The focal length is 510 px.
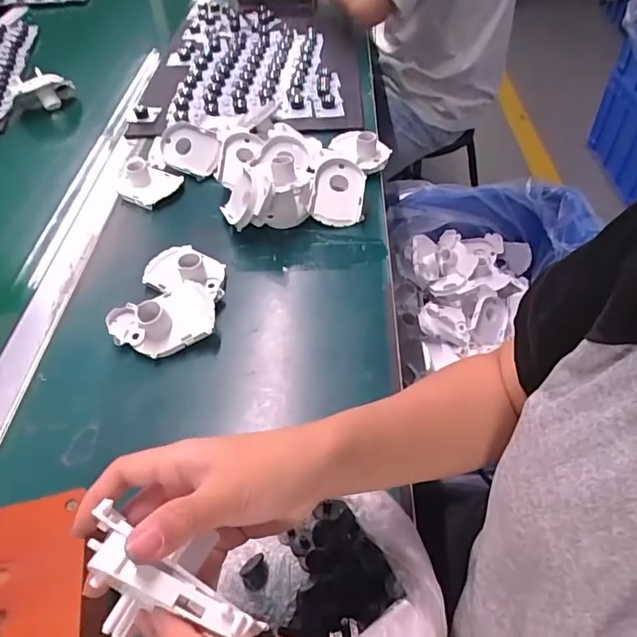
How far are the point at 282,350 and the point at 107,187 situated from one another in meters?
0.370

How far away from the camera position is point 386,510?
0.365 meters

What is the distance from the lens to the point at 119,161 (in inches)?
28.39

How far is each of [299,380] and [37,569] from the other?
242 millimetres

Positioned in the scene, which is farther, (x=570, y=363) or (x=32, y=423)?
(x=32, y=423)

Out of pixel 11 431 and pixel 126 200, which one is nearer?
pixel 11 431

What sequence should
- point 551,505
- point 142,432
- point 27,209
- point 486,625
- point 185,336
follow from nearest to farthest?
point 551,505, point 486,625, point 142,432, point 185,336, point 27,209

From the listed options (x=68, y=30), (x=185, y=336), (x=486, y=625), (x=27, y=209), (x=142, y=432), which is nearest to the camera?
(x=486, y=625)

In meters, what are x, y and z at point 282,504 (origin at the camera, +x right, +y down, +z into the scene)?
(-0.019, 0.096, 0.259)

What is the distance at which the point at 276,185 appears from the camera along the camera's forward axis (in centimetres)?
59.4

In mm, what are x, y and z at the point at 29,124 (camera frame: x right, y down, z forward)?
(-446, -299, 809)

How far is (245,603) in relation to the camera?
34.8cm

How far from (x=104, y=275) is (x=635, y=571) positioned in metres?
0.533

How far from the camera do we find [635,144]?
147.0cm

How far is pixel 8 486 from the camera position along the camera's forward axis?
1.343 feet

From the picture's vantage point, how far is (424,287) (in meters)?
0.888

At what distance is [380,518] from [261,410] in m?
0.146

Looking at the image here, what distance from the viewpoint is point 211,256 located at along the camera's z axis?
1.880 feet

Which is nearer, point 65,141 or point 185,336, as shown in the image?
point 185,336

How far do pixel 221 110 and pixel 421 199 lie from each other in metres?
0.357

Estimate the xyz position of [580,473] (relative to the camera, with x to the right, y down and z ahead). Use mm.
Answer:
(129, 77, 246)

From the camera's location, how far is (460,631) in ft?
1.158

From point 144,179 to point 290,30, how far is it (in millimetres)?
500
